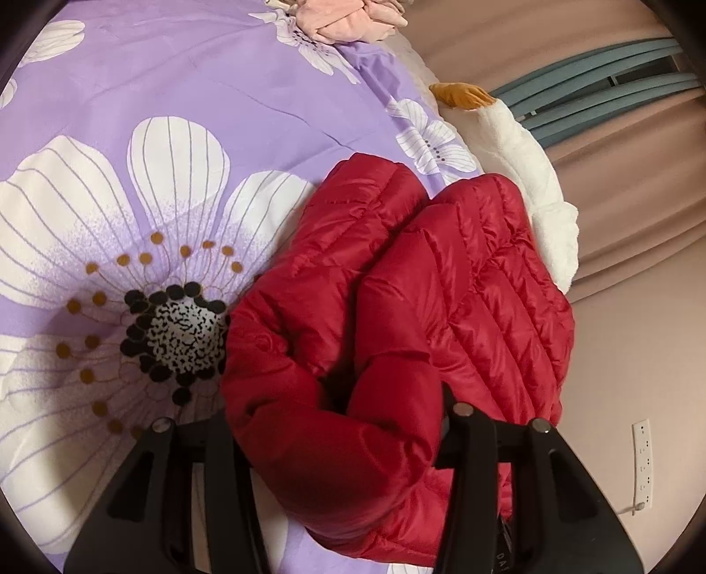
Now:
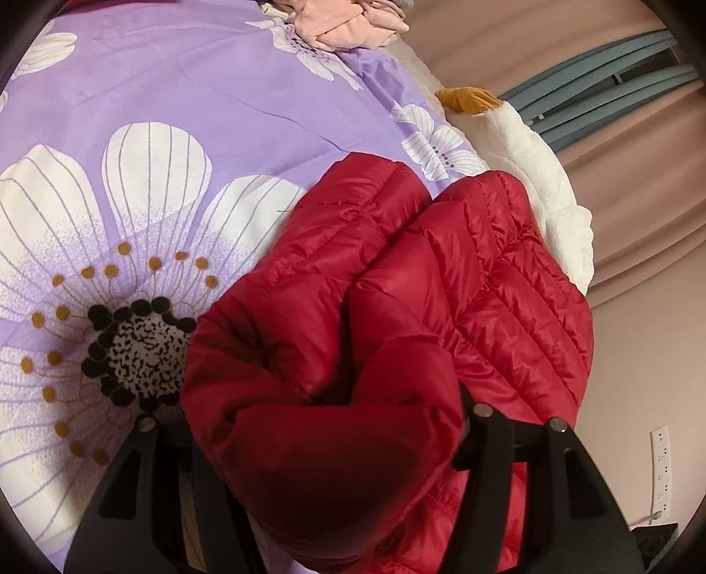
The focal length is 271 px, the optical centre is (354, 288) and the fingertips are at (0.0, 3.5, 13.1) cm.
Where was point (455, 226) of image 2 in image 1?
[449, 227]
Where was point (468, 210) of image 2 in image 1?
[460, 213]
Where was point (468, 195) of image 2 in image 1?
[461, 198]
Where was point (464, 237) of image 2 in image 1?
[456, 239]
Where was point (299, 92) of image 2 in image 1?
[302, 87]
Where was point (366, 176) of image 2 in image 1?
[370, 177]
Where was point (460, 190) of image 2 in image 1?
[454, 193]
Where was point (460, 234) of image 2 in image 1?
[453, 236]
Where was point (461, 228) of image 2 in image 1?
[454, 229]
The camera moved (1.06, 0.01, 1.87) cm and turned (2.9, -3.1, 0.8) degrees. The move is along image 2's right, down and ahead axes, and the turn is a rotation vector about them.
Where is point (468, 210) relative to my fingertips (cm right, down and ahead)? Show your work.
Match in image 1: (460, 213)
Lens distortion: too large to triangulate
Depth by eye: about 15.1 cm
Right of the camera: about 7.0 cm
Down from the camera: about -4.8 cm
From the fingertips = (right, down, depth) - fingertips = (7.0, -4.8, 15.1) - (0.0, 3.5, 13.1) = (7.0, -8.3, 2.0) cm
Would closing now pinch that exact spot? no
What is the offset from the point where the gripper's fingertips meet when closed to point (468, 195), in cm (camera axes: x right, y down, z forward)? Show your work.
Match in image 1: (461, 198)
Lens distortion: too large to triangulate
Depth by eye: about 15.4 cm
Right of the camera: about 7.2 cm
Down from the camera: about -5.9 cm
From the fingertips = (right, down, depth) - fingertips = (7.2, -5.9, 15.4) - (0.0, 3.5, 13.1) = (7.2, -9.4, 2.3) cm
Would closing now pinch that exact spot? no
